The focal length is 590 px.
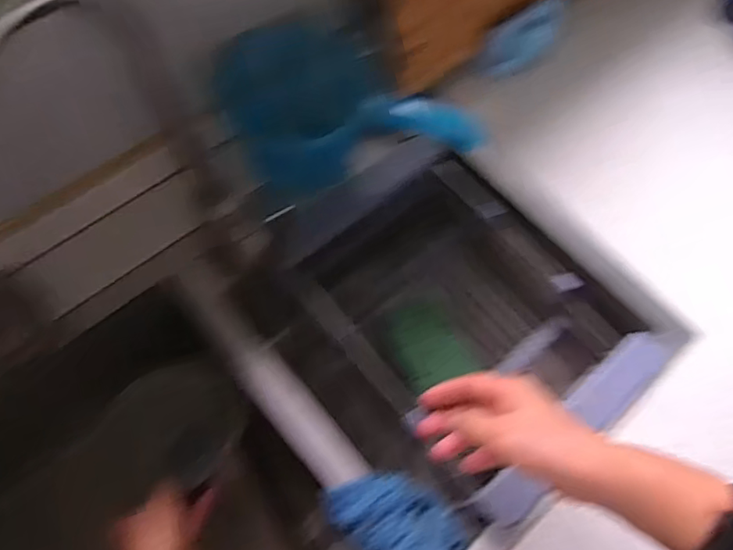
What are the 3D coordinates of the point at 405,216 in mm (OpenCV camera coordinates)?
(45, -67, 663)

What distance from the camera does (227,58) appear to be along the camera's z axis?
564 millimetres

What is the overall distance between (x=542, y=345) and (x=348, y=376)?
219mm

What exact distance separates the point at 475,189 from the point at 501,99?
0.184 meters

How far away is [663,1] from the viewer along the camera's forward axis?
0.670 metres

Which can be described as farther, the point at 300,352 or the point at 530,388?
the point at 300,352

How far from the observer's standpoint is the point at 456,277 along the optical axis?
0.664m

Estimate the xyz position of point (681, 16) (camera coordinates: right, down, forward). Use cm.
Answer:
(37.5, -30.9, 66.8)

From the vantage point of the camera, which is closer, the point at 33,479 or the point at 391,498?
the point at 391,498

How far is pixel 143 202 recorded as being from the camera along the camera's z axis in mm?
551

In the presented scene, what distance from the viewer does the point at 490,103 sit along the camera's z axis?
2.515ft

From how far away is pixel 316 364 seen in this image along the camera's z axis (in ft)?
1.823

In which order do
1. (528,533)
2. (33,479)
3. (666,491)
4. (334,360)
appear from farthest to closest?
(33,479) > (334,360) > (528,533) > (666,491)

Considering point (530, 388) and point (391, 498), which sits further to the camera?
point (391, 498)

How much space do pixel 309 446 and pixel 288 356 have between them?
3.39 inches

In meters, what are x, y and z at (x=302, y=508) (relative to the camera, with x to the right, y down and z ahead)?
(-0.071, 0.261, 0.680)

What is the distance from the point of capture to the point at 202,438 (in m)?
0.593

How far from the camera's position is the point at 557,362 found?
652 millimetres

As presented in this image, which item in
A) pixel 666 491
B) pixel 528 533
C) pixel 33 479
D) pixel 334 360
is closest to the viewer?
pixel 666 491

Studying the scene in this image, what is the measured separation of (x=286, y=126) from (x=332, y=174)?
71 mm

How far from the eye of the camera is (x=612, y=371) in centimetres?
56.8

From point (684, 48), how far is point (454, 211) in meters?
0.345

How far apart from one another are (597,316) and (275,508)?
407 millimetres
